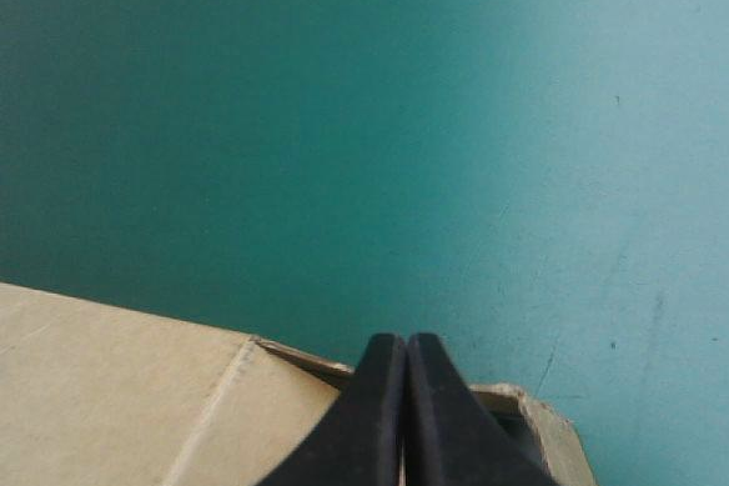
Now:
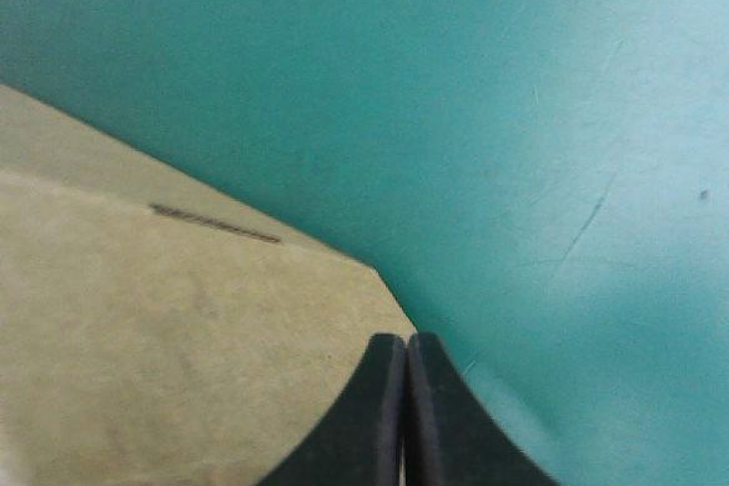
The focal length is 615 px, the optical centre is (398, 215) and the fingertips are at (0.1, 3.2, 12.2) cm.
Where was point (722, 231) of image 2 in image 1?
[628, 367]
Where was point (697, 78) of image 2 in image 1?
[595, 273]
